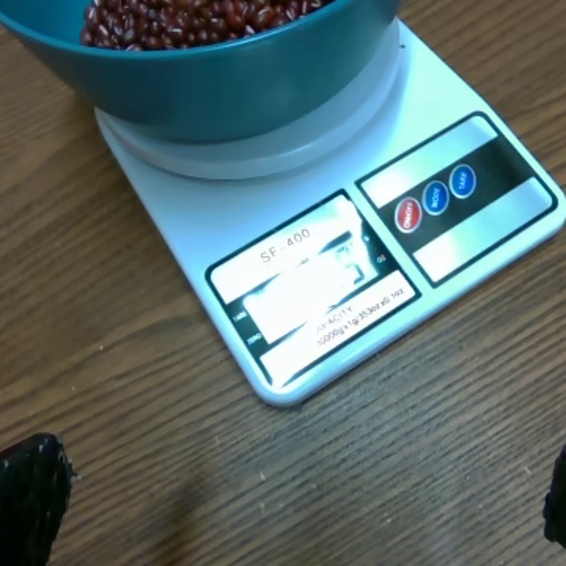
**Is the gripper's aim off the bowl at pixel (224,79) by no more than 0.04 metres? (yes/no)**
no

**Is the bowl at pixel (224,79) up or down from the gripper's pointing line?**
up

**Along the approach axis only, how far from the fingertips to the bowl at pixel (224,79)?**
3.7 inches

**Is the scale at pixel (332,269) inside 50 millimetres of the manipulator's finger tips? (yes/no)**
no

